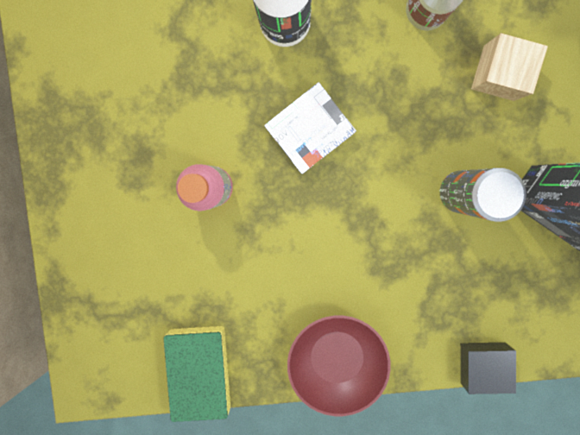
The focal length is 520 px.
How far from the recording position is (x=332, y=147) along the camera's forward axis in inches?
24.39

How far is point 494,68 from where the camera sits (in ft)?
1.913

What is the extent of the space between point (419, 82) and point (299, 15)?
186 mm

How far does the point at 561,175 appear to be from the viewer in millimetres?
550

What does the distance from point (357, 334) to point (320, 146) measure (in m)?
0.239

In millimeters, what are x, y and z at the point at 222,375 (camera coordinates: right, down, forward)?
(-83, 195, 641)

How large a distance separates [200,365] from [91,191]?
258 millimetres

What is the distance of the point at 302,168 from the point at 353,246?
12.0 cm

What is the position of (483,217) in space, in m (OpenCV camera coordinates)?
(0.194, 0.000, 0.521)

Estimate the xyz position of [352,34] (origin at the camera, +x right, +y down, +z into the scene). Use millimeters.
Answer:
(77, -224, 637)

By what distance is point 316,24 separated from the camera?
2.092 feet

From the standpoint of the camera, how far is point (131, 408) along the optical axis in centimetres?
67.9

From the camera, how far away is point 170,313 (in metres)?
0.669

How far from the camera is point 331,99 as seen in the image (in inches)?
24.26

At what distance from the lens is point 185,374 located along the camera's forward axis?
643 mm

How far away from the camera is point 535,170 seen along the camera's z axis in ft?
2.039

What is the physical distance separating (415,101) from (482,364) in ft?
1.083

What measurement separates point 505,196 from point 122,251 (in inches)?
17.93
